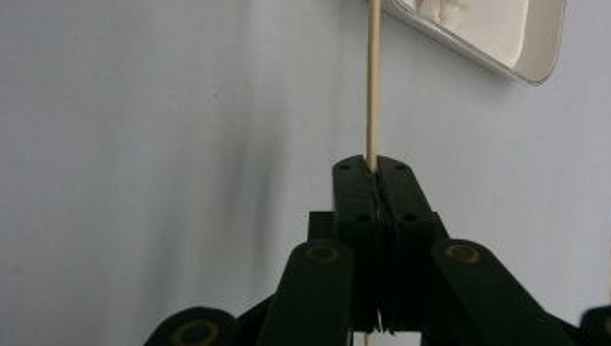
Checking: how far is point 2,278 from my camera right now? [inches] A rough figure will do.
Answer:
Roughly 4 in.
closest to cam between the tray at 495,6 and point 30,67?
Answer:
Point 30,67.
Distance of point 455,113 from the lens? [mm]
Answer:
Roughly 184 mm.
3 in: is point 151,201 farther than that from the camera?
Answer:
Yes.
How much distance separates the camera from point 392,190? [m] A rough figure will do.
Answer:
Roughly 0.08 m.
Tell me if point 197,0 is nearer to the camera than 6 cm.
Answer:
No.
